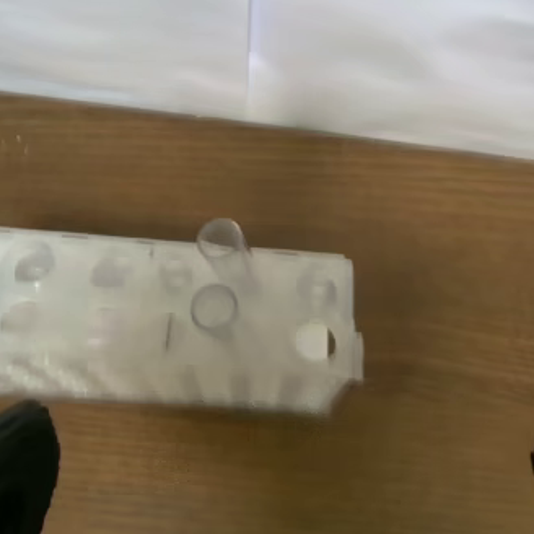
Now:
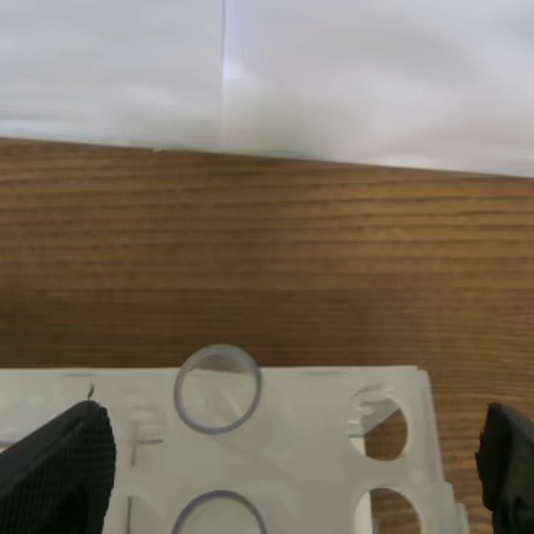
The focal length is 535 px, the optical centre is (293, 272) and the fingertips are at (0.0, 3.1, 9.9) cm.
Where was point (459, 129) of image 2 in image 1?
[427, 113]
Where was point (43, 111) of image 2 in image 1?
[117, 84]
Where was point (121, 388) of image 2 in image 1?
[169, 254]
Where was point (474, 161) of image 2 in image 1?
[442, 139]
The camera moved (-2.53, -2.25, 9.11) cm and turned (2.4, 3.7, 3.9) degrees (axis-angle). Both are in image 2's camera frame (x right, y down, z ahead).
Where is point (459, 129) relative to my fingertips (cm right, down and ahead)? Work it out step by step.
In image 1: (427, 113)
Lens distortion: small
With the camera's turn undone = (427, 113) rotated by (-2.4, -3.7, -3.9) degrees = (379, 132)
Disparity in x = 379 - 459 = -80 px
Pixels from centre = 379 - 293 = 86 px
Depth = (focal length * move right - pixels from centre * move ahead) / disparity = (535 * (-2.53) - 86 * 9.11) / (-80) = (-1353.55 - 783.46) / (-80) = -2137.01 / (-80) = 26.7 cm
Right of the camera = (x - centre x) * depth / focal length = (459 - 293) * 26.7 / 535 = 8.3 cm
Down from the camera = (y - centre y) * depth / focal length = (129 - 272) * 26.7 / 535 = -7.1 cm
From the fingertips = (right, down, depth) - fingertips = (8.3, -7.1, 26.7) - (0.0, 3.1, 9.9) = (8.3, -10.2, 16.8) cm
Between the fingers? no
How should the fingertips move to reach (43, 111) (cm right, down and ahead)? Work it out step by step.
In image 1: (117, 84)
Lens distortion: small
With the camera's turn undone = (117, 84) rotated by (-2.4, -3.7, -3.9) degrees = (69, 118)
Disparity in x = 69 - 43 = 26 px
Pixels from centre = 69 - 293 = -224 px
Depth = (focal length * move right - pixels from centre * move ahead) / disparity = (535 * (-2.53) - (-224) * 9.11) / 26 = (-1353.55 - (-2040.64)) / 26 = 687.09 / 26 = 26.4 cm
Right of the camera = (x - centre x) * depth / focal length = (43 - 293) * 26.4 / 535 = -12.3 cm
Down from the camera = (y - centre y) * depth / focal length = (111 - 272) * 26.4 / 535 = -7.9 cm
From the fingertips = (right, down, depth) - fingertips = (-12.3, -7.9, 26.4) - (0.0, 3.1, 9.9) = (-12.3, -11.0, 16.5) cm
Between the fingers? no
